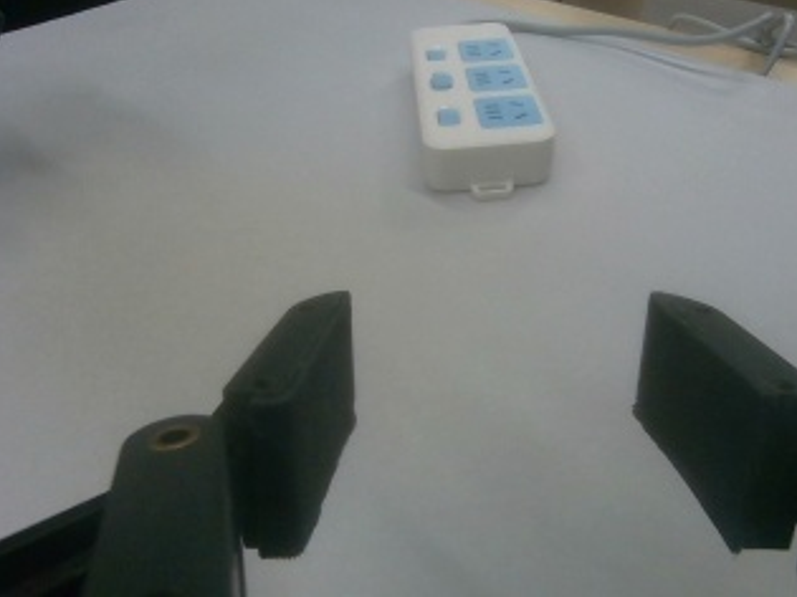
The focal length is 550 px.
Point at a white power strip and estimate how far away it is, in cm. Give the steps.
Position in the image: (484, 122)
Edges: (421, 117), (542, 105)
Span in pixels = √((542 − 421)² + (117 − 105)²) = 122 px
Actual span ≈ 6.8 cm
Distance from the camera = focal length × actual span / span in pixels = 550 × 6.8 / 122 = 30.7 cm
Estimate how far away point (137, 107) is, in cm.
38.8
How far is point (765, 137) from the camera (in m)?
0.335
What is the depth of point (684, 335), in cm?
8.5
